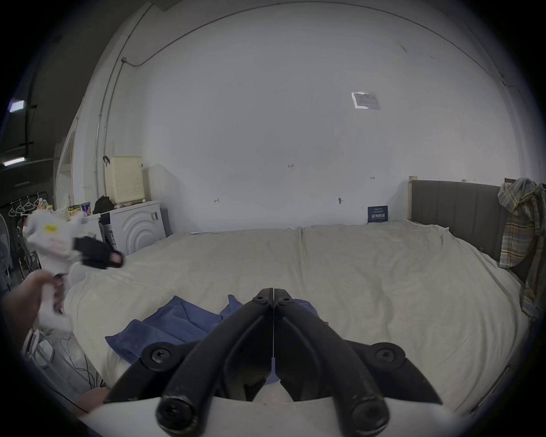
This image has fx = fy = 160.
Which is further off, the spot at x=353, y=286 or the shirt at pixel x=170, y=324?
spot at x=353, y=286
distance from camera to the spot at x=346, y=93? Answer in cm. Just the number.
92.3
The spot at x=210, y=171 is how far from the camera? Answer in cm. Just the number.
126.8
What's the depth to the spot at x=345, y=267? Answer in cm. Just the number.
53.7
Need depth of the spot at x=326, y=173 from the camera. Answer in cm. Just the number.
110.1
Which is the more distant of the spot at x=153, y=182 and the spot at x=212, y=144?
spot at x=153, y=182
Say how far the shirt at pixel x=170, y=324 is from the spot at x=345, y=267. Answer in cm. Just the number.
59.0
